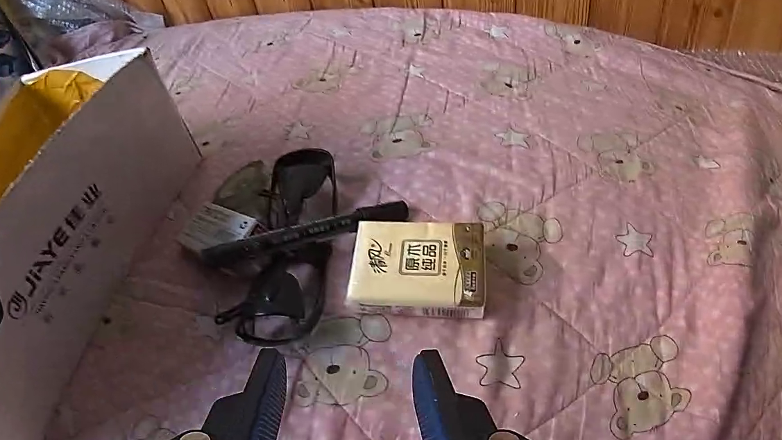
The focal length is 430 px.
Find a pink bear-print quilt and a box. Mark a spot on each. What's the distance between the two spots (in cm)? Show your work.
Pink bear-print quilt: at (696, 239), depth ≈ 22.8 cm
Box: at (407, 266), depth ≈ 23.2 cm
Offset in the image plane ≈ 21.4 cm
Depth offset = 23.2 − 22.8 = 0.4 cm
Straight-line distance = √(offset in the image plane² + depth offset²) = √(21.4² + 0.4²) = 21.4 cm
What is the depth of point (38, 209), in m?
0.210
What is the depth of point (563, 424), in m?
0.188
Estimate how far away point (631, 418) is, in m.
0.179
